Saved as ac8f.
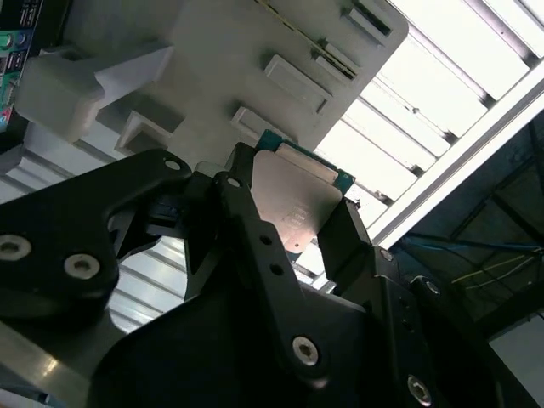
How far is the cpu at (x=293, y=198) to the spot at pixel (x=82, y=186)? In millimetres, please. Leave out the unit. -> 85
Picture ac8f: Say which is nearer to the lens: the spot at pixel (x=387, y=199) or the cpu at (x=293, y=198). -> cpu at (x=293, y=198)
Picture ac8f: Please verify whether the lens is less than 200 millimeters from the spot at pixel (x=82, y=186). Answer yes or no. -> Yes.
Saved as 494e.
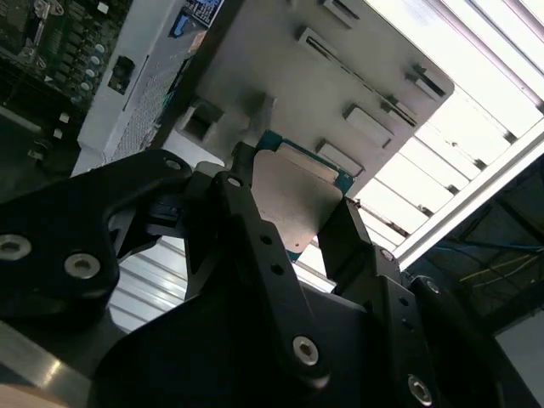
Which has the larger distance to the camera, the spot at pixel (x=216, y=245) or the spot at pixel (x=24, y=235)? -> spot at pixel (x=216, y=245)
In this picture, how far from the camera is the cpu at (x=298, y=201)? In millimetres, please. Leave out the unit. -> 145
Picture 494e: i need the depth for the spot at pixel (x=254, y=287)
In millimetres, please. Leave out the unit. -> 72
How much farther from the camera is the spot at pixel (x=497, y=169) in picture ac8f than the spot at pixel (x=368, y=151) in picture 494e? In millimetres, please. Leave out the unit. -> 777
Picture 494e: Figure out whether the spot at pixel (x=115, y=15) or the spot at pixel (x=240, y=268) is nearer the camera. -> spot at pixel (x=240, y=268)
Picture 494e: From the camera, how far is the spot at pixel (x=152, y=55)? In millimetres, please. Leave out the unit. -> 180
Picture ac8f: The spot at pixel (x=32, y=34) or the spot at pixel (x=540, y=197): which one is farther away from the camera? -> spot at pixel (x=540, y=197)
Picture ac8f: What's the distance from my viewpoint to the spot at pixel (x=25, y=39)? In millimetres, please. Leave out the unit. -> 240
